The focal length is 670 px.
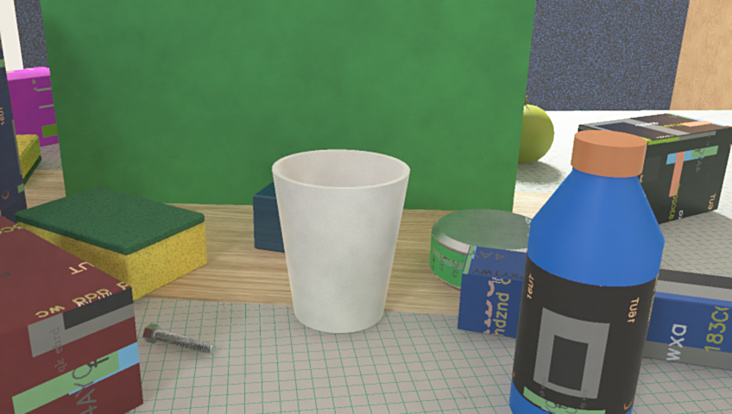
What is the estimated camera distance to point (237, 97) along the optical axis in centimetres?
56.8

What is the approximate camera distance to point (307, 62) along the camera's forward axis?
55.8 cm

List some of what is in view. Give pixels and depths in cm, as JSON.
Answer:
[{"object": "cup", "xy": [339, 234], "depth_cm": 36.7}, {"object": "bolt", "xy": [175, 339], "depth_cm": 37.7}, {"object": "bottle", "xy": [588, 285], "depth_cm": 28.3}, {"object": "sponge", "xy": [123, 235], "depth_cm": 42.7}]

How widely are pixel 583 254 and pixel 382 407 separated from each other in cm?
12.7

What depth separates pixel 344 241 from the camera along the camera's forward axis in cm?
36.9

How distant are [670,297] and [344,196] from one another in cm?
18.7

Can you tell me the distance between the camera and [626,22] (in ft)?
8.560

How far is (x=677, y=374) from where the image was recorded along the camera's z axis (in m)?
0.370

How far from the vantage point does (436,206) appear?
60.2cm

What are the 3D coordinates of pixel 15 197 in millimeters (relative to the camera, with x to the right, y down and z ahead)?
(-269, -8, 514)

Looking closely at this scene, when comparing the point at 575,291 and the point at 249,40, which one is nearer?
the point at 575,291

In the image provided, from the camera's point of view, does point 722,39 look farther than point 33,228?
Yes

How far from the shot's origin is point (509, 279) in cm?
38.6

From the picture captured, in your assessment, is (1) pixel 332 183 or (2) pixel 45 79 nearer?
(1) pixel 332 183

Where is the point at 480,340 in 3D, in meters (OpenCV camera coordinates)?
(0.068, 0.079, 0.398)

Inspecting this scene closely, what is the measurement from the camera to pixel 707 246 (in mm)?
546

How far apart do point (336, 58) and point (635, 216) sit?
33.4cm

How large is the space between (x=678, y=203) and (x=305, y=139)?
1.091ft
